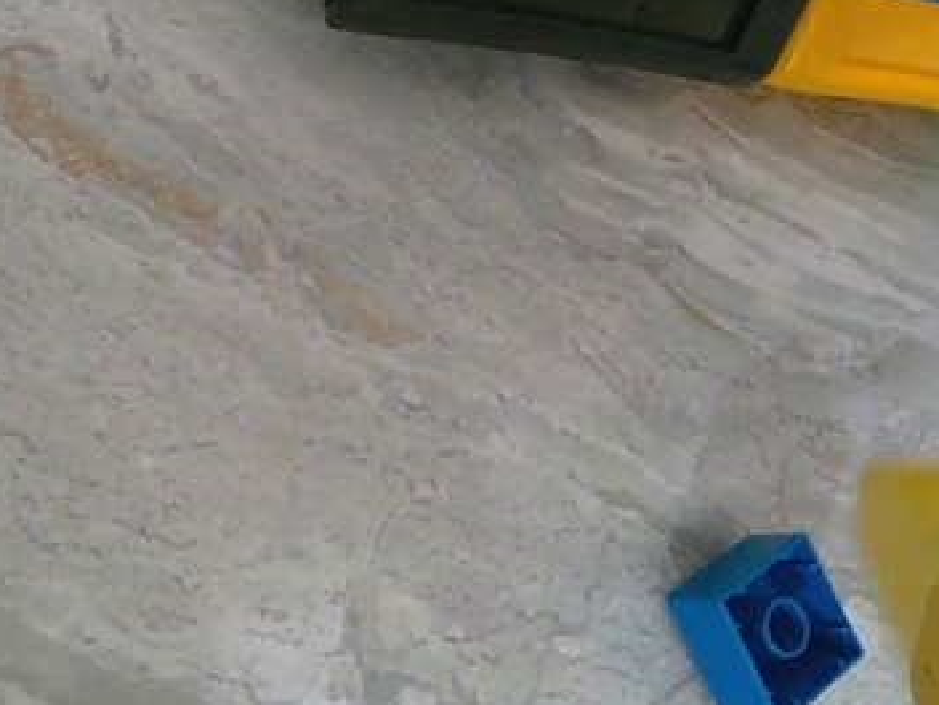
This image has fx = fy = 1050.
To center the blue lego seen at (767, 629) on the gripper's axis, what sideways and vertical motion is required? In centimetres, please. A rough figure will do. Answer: right by 9 centimetres, then down by 11 centimetres
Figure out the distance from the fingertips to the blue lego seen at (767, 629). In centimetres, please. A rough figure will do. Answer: roughly 18 centimetres
